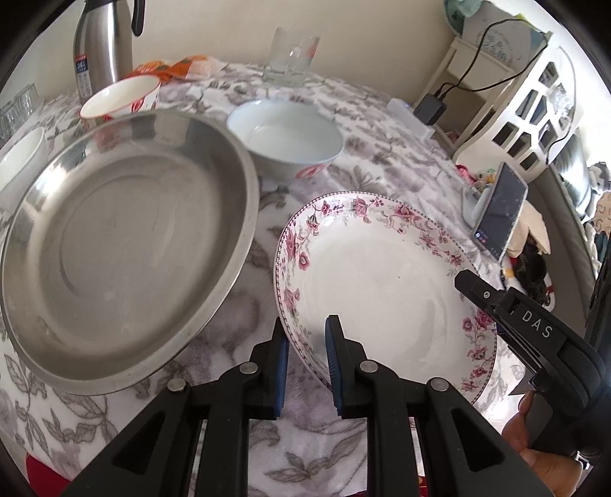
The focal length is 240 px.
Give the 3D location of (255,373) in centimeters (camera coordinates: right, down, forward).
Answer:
(-1.7, 3.8, 7.4)

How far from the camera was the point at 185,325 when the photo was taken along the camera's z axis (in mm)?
94

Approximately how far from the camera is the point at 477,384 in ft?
0.378

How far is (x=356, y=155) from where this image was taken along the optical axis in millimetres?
285

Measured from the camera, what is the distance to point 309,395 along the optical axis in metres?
0.151

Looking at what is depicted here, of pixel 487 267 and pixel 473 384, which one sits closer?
pixel 473 384

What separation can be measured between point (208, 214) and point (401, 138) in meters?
0.380

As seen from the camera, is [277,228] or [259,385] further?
[277,228]

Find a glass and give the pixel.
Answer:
(292, 57)

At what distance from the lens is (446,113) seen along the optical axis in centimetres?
54.0

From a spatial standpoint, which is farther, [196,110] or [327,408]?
[196,110]

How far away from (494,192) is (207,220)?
0.388 metres

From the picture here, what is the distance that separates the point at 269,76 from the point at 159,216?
0.358 m

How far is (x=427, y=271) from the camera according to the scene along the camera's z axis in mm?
191

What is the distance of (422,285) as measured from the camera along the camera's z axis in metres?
0.185

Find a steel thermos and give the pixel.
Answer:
[102, 46]

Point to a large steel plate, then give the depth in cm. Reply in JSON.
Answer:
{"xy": [125, 244], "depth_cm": 13.2}

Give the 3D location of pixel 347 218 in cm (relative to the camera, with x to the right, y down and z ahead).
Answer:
(3.5, -3.6, 18.6)

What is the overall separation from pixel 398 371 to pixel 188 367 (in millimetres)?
146

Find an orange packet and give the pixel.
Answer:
(180, 67)

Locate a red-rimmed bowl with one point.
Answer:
[120,98]

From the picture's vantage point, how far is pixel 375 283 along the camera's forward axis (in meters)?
0.175

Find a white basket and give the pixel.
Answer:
(535, 99)
